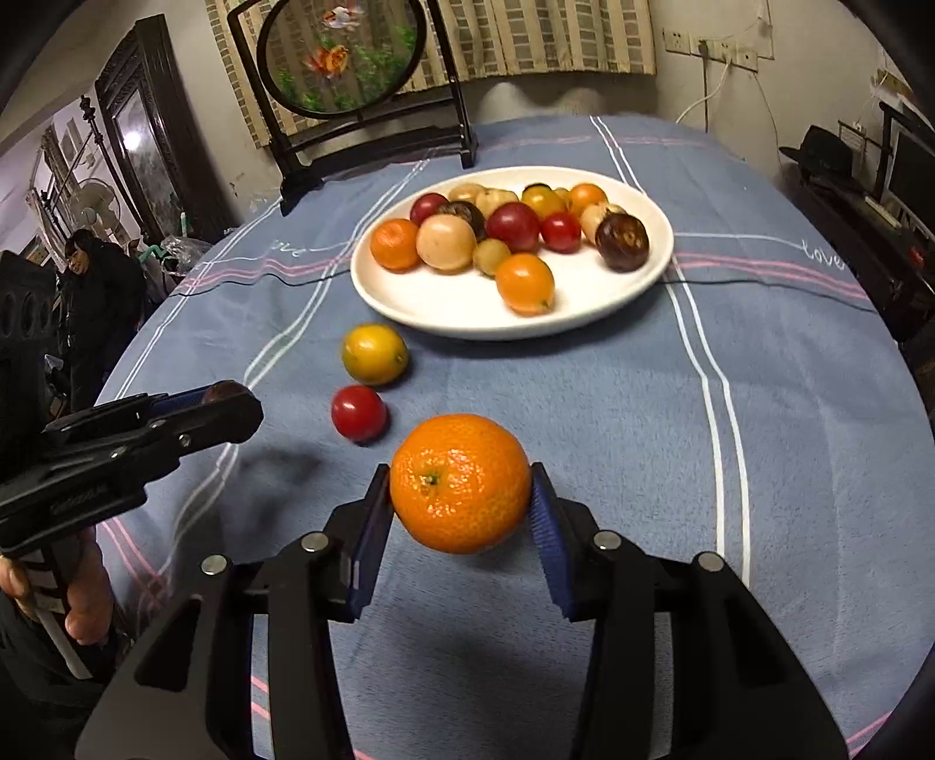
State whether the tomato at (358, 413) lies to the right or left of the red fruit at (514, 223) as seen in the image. left
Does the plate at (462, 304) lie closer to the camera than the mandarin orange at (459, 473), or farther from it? farther
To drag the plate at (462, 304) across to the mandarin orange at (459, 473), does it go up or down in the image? down
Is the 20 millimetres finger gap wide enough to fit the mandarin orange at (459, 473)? no
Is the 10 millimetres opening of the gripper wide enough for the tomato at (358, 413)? no
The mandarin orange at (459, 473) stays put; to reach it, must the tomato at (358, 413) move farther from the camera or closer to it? closer
